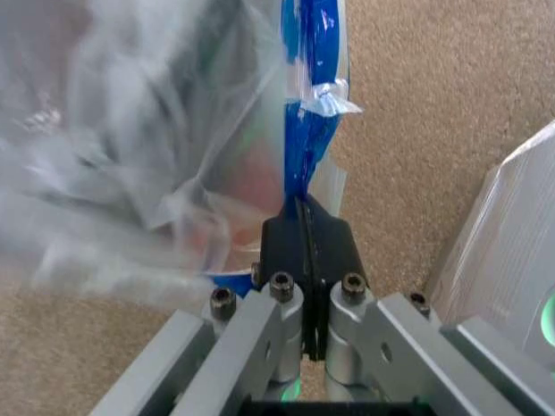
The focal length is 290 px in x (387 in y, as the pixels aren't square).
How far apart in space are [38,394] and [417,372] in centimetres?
42.5

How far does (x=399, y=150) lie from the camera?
1.106 ft

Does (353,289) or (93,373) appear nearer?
(353,289)

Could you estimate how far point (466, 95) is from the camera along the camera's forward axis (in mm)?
342

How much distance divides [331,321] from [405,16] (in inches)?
14.50

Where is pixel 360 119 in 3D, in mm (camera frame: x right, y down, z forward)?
(99, -79, 346)

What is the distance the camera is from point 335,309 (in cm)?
9.1

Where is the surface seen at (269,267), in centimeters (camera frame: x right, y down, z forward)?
(-0.3, 1.6, 10.3)

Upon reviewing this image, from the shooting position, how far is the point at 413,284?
0.315m

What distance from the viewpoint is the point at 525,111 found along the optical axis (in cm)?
33.5

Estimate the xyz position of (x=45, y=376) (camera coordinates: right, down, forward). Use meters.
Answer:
(-0.270, 0.147, 0.331)

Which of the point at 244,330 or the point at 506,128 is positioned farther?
the point at 506,128

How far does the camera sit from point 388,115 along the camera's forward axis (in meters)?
0.344

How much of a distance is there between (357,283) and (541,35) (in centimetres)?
41.9

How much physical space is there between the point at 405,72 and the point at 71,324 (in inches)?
18.10

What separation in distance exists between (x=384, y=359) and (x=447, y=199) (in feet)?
0.984

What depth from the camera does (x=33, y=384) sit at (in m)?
0.331

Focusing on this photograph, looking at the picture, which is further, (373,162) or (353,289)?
(373,162)

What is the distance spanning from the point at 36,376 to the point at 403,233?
1.446 feet

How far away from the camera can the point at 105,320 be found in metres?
0.336

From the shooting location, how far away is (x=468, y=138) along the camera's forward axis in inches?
13.16
